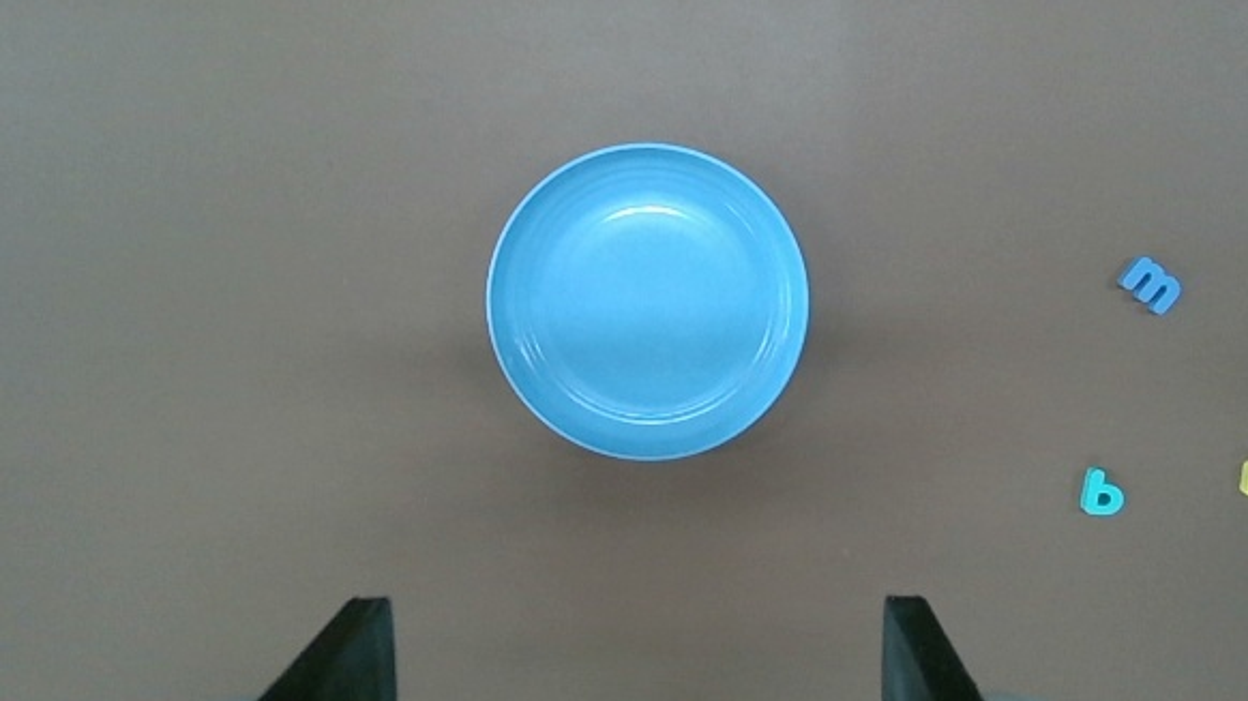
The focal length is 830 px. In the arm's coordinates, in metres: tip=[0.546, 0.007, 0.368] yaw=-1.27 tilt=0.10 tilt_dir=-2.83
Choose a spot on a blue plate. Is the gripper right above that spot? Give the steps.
Blue plate: pixel (646, 286)
Going straight down, the gripper lands at: (675, 288)
Gap right in the image: about -0.018 m
Gap up in the image: about 0.002 m
Image right, in the arm's axes = (cos(yaw), sin(yaw)) = (cos(-1.27), sin(-1.27)) = (0.296, -0.955)
Image up, in the arm's axes = (-sin(yaw), cos(yaw)) = (0.955, 0.296)
Move = gap right * image right + gap up * image up = -0.018 * (0.296, -0.955) + 0.002 * (0.955, 0.296) = (-0.003, 0.018) m
Goal = tip + move = (0.546, 0.007) + (-0.003, 0.018) = (0.543, 0.025) m
Distance to move = sqrt((-0.003)^2 + 0.018^2) = 0.018 m
Lined up (within 0.02 m)? 0.018 < 0.02, so yes
